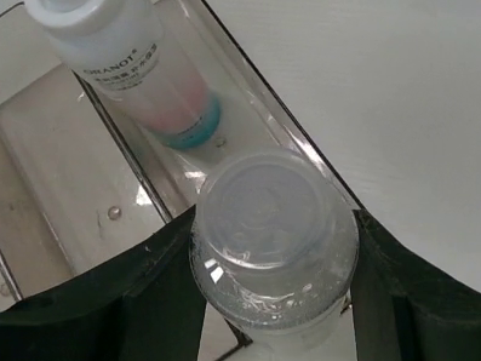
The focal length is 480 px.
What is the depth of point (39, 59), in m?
0.303
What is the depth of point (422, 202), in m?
0.273
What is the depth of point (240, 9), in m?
0.320
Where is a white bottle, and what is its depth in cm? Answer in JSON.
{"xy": [101, 22], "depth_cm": 17.0}
